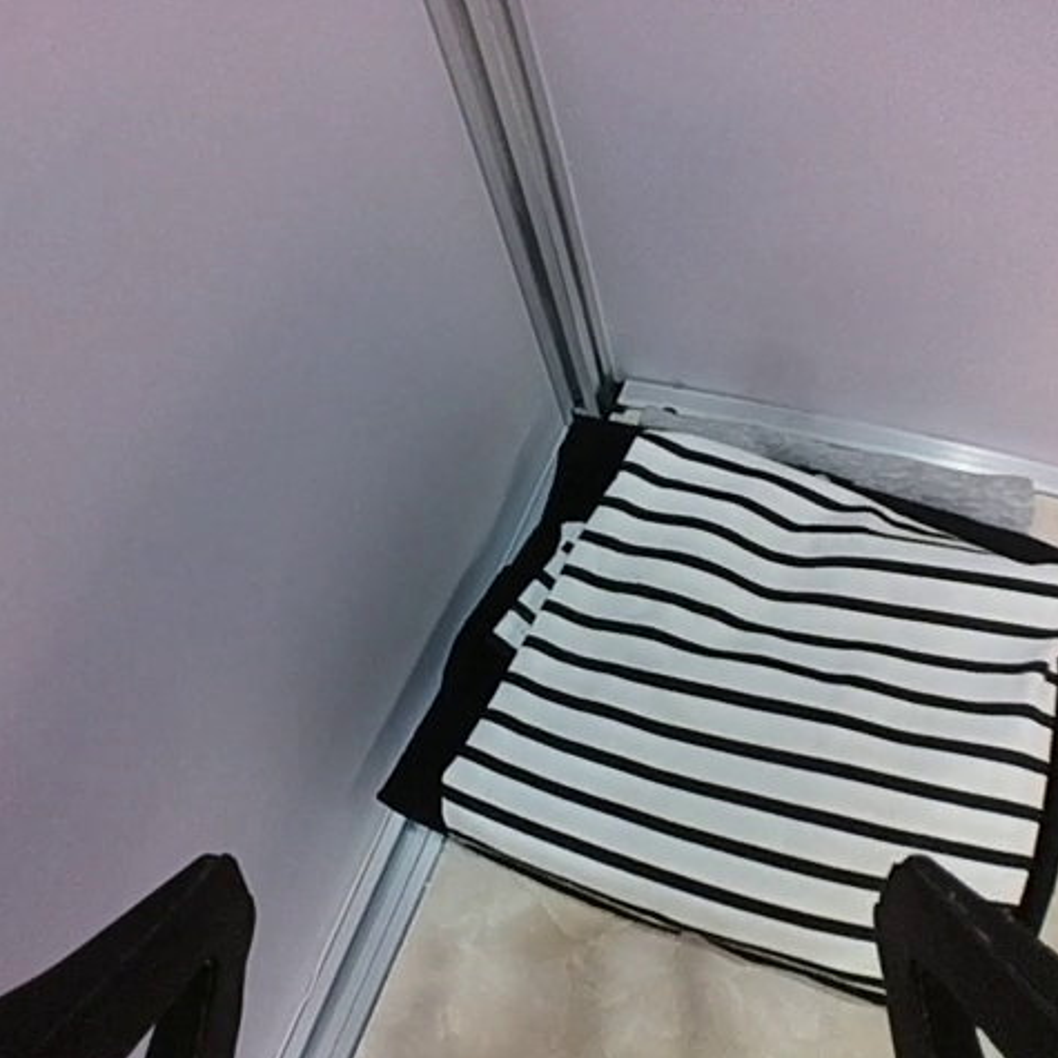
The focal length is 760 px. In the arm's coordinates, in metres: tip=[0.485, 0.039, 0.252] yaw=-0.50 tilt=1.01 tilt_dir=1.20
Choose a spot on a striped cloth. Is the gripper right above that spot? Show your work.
Striped cloth: pixel (776, 689)
Going straight down, the gripper lands at: (673, 938)
Offset right in the image ≈ 0.047 m
Offset up in the image ≈ 0.091 m
Image right, in the arm's axes = (cos(yaw), sin(yaw)) = (cos(-0.50), sin(-0.50)) = (0.878, -0.479)
Image up, in the arm's axes = (-sin(yaw), cos(yaw)) = (0.479, 0.878)
Move = offset right × image right + offset up × image up = 0.047 × (0.878, -0.479) + 0.091 × (0.479, 0.878) = (0.085, 0.057) m
New position = tip + move = (0.485, 0.039) + (0.085, 0.057) = (0.570, 0.096) m
Length of the move = √(0.085² + 0.057²) = 0.102 m
Lined up (within 0.02 m)? 0.102 ≥ 0.02, so no
